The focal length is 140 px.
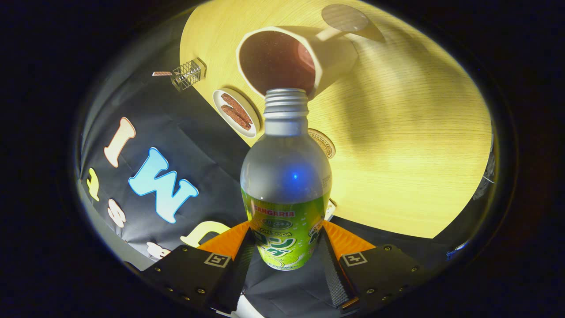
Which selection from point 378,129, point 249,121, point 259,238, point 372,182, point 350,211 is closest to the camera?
point 259,238

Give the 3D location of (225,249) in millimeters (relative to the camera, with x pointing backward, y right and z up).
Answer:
(-81, -45, -71)

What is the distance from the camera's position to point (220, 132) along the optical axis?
607 millimetres

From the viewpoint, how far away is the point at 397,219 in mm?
337

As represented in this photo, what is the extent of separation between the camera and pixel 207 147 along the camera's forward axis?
586 millimetres

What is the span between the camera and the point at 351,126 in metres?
0.23

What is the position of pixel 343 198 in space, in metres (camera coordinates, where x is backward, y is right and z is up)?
(-0.467, 0.196, -0.135)

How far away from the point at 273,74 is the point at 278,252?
207 millimetres

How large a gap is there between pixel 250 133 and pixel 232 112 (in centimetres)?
10.1

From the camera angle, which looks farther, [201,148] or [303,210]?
[201,148]

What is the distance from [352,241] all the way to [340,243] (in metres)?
0.01

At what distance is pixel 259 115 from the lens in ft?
1.22

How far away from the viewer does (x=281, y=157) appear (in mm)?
77

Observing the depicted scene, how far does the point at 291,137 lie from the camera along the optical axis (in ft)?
0.27

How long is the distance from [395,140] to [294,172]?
0.21 metres

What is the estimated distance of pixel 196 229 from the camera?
0.56 m

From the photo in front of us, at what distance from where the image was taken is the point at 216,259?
2.45 inches

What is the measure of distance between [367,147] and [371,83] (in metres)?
0.14

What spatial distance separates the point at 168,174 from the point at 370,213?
2.809 ft

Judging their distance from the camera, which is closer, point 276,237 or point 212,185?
point 276,237

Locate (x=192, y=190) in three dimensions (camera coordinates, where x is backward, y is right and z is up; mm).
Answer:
(-560, -439, -135)

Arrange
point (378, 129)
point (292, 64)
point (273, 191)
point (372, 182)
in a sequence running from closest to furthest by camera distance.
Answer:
point (273, 191) → point (292, 64) → point (378, 129) → point (372, 182)

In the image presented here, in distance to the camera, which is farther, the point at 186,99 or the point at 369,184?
the point at 186,99
